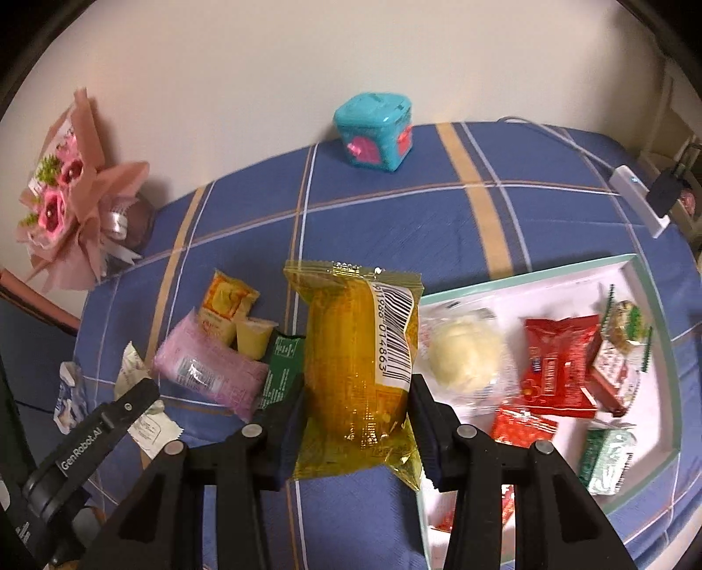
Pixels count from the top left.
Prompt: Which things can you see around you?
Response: Snack packets, a tray, a bouquet, a small teal container, a white power strip and a blue striped table cover.

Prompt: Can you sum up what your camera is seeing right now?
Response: My gripper is holding a yellow packet above a table with a blue striped cover, where there are other snack packets, some of them in a white tray with a green rim.

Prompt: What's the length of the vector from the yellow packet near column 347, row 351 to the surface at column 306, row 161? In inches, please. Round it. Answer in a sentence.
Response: The Euclidean distance from the yellow packet near column 347, row 351 to the surface at column 306, row 161 measures 14 inches.

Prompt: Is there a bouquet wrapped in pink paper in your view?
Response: Yes, a bouquet in pink wrapping is at the left.

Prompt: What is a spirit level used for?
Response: Checking whether a surface is level or upright.

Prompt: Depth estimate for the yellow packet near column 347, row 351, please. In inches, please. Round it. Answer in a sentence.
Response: The camera is separated from the yellow packet near column 347, row 351 by 4 inches.

